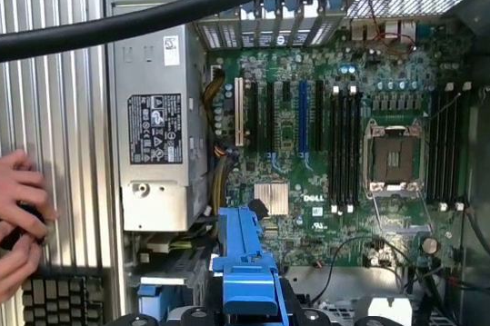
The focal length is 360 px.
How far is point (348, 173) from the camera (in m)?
0.465
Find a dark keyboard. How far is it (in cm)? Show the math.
Pixel: (63, 307)
Edge pixels: (25, 321), (103, 317)
Apparent size = sqrt((103 - 25)**2 + (321 - 317)**2) = 78 px
True size ~ 11.6 cm
Distance from the camera = focal length * true size / apparent size = 360 * 11.6 / 78 = 53.5 cm
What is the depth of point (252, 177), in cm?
47.9
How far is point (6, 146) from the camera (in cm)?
52.3
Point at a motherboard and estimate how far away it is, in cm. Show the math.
Pixel: (345, 131)
Edge pixels: (225, 145), (465, 145)
Apparent size = 465 - 225 = 240 px
True size ~ 30.5 cm
Distance from the camera = focal length * true size / apparent size = 360 * 30.5 / 240 = 45.8 cm
